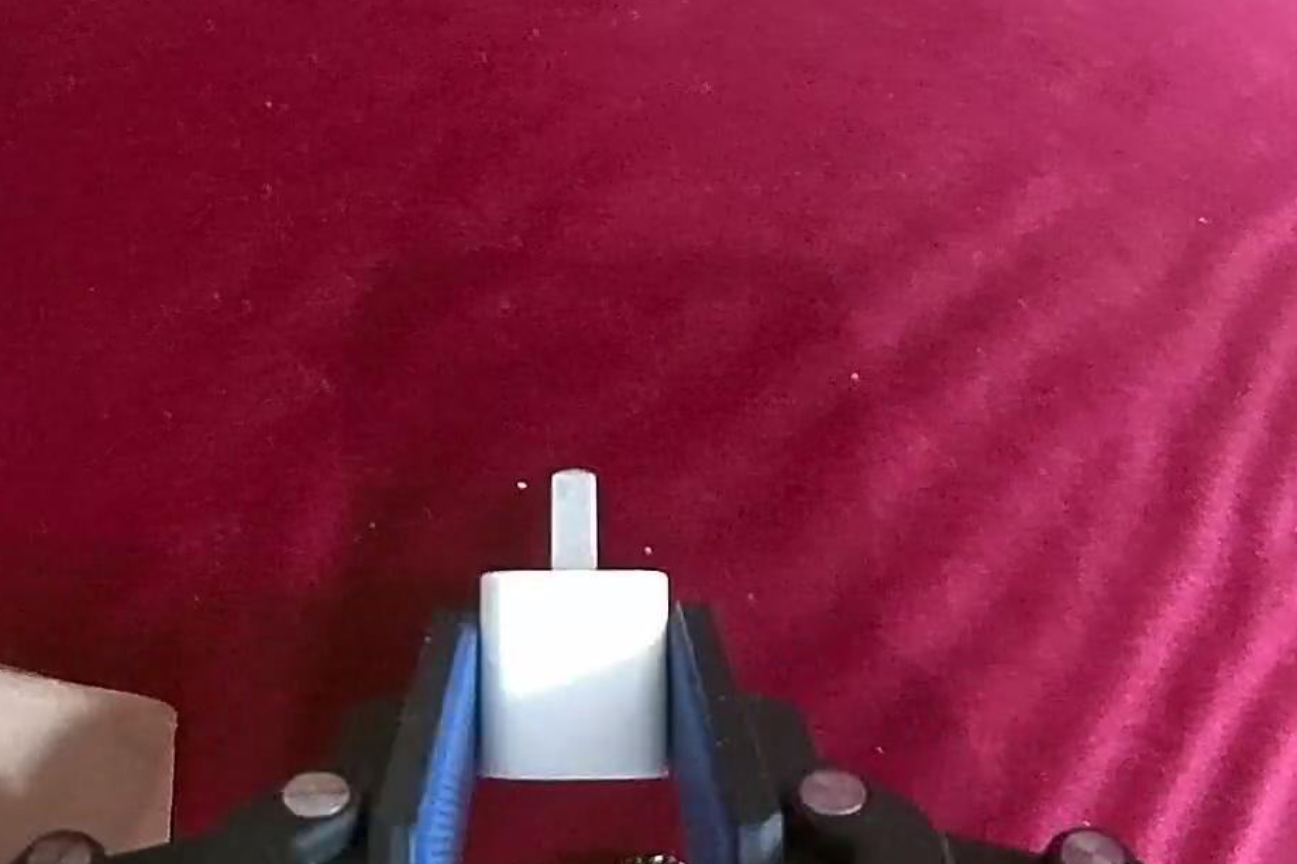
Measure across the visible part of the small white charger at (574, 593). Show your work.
Actual size: about 4.4 cm
Edge pixels: (574, 471), (574, 780)
Size in the image = 780 - 471 = 309 px
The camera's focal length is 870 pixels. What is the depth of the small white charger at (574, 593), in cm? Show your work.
Depth = focal length * actual size / size in the image = 870 * 4.4 / 309 = 12.4 cm
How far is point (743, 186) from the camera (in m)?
0.17
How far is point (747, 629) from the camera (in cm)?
13.8
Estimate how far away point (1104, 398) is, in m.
0.15
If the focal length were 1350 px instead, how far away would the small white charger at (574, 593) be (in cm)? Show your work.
Depth = focal length * actual size / size in the image = 1350 * 4.4 / 309 = 19.2 cm
